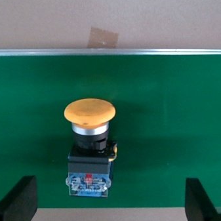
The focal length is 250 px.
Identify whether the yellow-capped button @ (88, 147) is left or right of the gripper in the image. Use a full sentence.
Aligning the TCP with the yellow-capped button @ (88, 147) requires a shift to the left.
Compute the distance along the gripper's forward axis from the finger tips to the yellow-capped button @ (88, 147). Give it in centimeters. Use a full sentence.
For the fingertips to be even with the yellow-capped button @ (88, 147), the arm must advance 3.3 centimeters.
